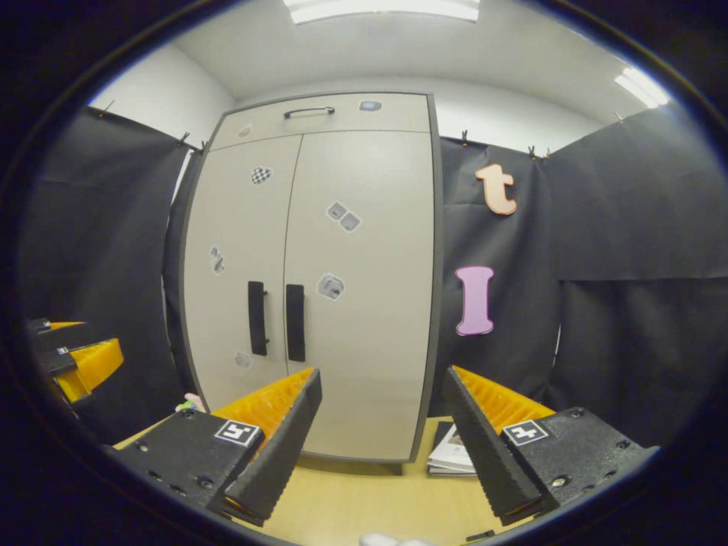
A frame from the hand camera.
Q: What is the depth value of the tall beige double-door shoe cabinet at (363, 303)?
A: 40.0 cm.
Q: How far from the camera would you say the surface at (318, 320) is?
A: 40.6 cm.
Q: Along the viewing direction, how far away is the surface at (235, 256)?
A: 42.1 cm.
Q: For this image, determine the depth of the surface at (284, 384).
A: 12.3 cm.
